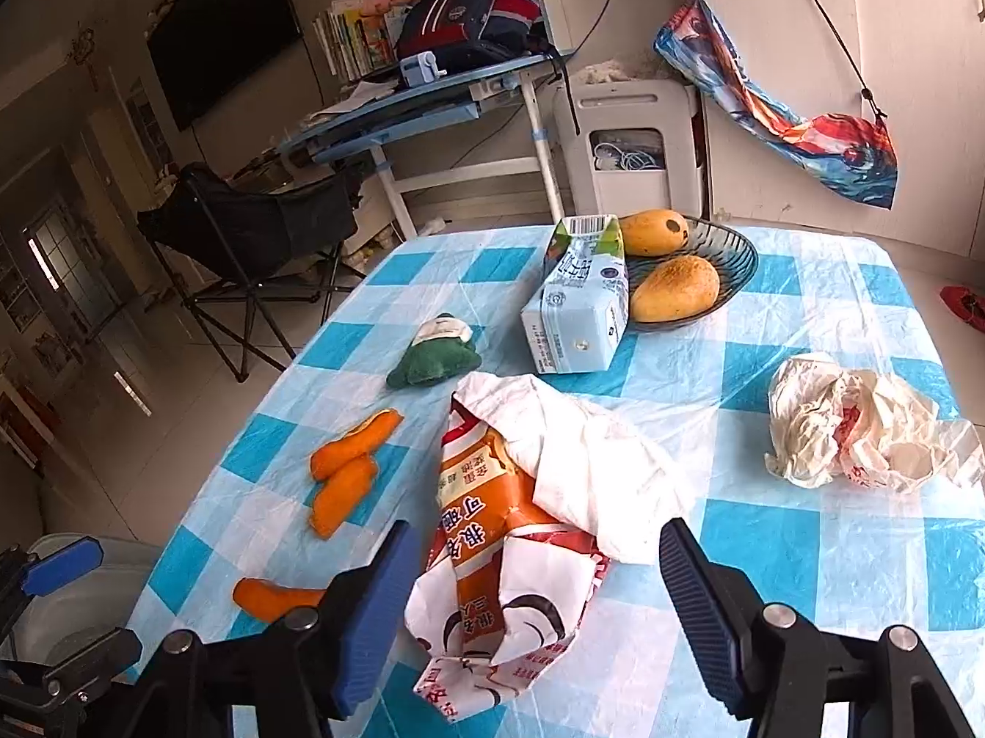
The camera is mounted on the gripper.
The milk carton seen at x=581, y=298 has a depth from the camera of 22.6 cm.
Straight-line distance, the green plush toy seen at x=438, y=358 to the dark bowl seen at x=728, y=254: 22.0 cm.
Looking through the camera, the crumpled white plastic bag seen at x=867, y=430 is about 16.0 cm away.
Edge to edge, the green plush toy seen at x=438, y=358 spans 5.2 cm.
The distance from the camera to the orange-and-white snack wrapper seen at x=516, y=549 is 15.1 cm.
